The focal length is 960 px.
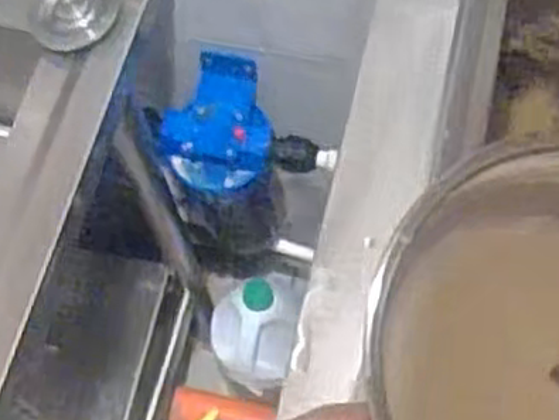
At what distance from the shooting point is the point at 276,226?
1.38m

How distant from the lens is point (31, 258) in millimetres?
780

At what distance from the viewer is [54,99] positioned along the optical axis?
33.79 inches

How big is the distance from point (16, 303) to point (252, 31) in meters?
0.42

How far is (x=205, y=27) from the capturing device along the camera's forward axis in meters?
1.05

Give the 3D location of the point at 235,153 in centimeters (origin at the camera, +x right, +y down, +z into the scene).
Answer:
(-5.1, -6.6, 112.9)

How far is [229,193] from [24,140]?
0.35 meters

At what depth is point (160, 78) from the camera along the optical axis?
3.877ft

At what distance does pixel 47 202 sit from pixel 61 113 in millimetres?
94

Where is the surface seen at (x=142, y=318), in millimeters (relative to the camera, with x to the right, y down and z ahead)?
(-188, 149, 1317)

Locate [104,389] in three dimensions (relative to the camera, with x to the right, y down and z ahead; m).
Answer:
(-0.235, 0.241, 1.287)

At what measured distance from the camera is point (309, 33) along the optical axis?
1.01 m

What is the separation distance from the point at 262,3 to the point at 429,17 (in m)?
0.21

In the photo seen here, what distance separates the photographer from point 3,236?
0.79m

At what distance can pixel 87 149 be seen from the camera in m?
0.83

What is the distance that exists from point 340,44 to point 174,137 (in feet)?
0.77

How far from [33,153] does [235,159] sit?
338 mm

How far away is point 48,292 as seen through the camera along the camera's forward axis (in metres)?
1.26
